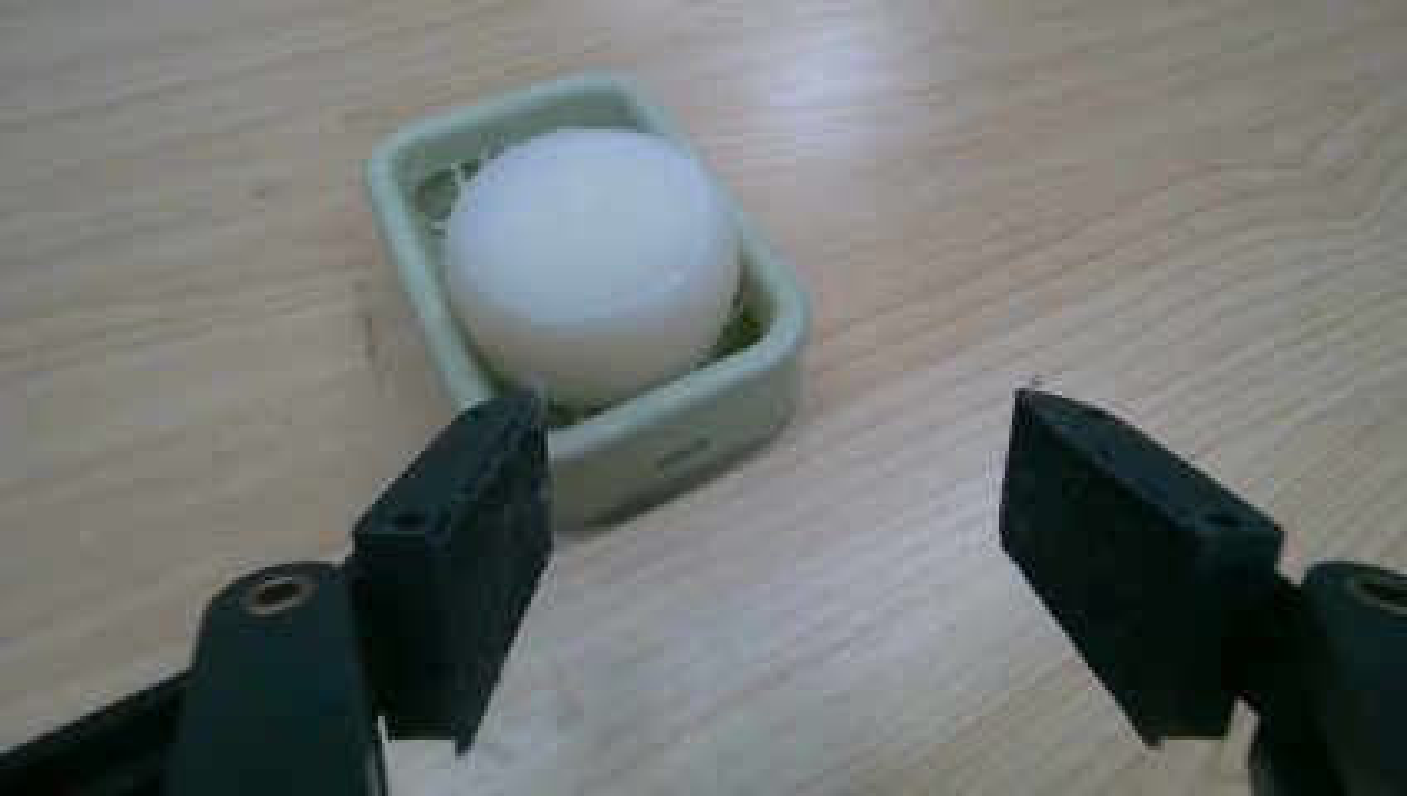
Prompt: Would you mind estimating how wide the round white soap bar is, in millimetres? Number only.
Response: 63

